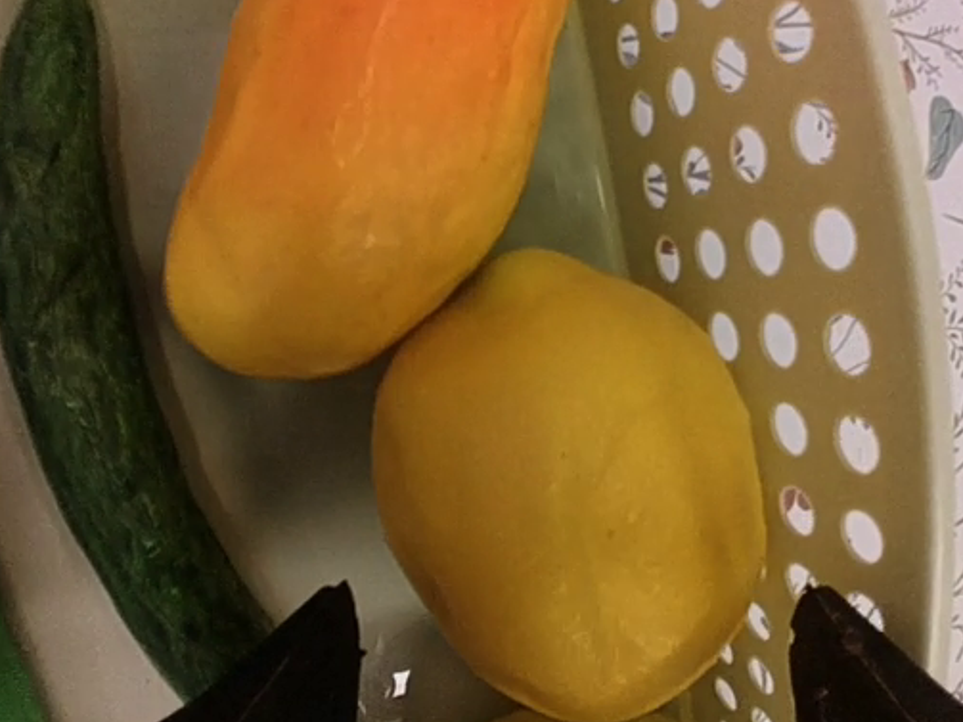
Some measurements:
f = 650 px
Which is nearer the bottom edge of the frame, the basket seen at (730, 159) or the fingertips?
the fingertips
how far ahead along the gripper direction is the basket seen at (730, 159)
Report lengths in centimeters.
4.1 cm
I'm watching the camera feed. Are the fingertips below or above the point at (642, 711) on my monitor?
above
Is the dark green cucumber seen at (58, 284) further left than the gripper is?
yes
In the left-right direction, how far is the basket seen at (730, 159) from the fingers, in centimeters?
right: 2.5 cm
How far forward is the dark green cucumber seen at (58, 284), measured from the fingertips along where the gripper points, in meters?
0.017 m
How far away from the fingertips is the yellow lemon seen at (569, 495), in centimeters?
2.6 cm
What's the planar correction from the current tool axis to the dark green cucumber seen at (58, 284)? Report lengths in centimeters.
left: 8.9 cm / up: 5.1 cm
